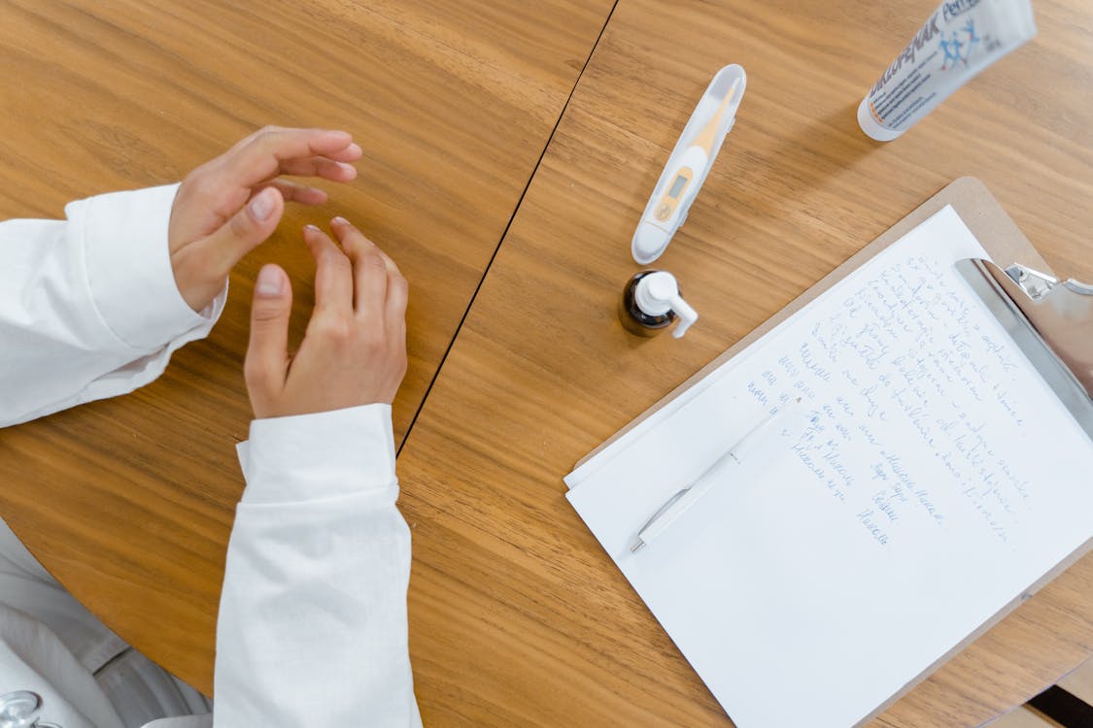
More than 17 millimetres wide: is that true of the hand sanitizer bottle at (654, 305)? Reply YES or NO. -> YES
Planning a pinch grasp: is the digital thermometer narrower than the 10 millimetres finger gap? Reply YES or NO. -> NO
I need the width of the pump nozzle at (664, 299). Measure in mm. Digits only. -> 24
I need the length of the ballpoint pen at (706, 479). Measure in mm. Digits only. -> 139
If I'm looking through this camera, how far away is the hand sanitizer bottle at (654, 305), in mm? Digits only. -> 459
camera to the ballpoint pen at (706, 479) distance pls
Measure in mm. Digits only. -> 483
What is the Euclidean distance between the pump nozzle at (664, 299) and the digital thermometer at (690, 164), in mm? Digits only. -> 90
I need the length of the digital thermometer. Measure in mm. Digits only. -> 137
